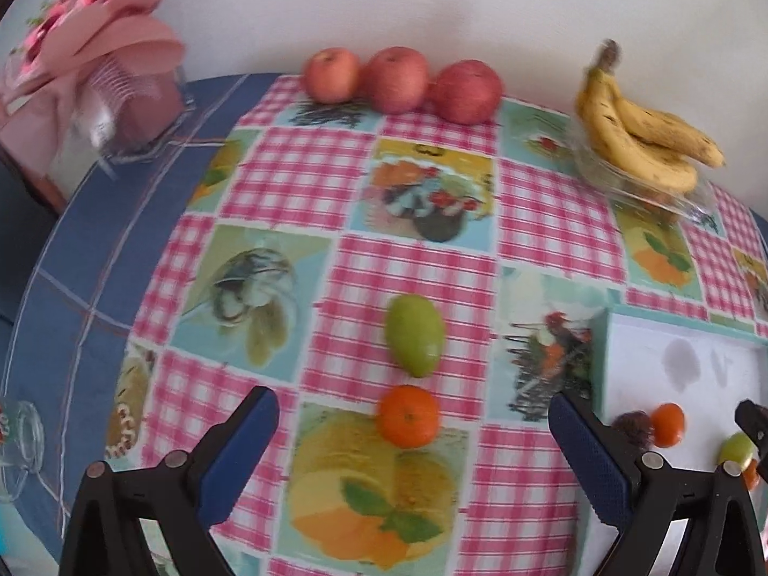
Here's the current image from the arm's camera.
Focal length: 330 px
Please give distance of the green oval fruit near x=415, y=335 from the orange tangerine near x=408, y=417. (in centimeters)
Approx. 4.9cm
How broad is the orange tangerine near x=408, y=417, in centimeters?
Approx. 3.8cm
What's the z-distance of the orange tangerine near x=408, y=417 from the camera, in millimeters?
Approx. 175mm
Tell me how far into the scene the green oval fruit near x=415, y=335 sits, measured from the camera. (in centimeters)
Approx. 19.5cm
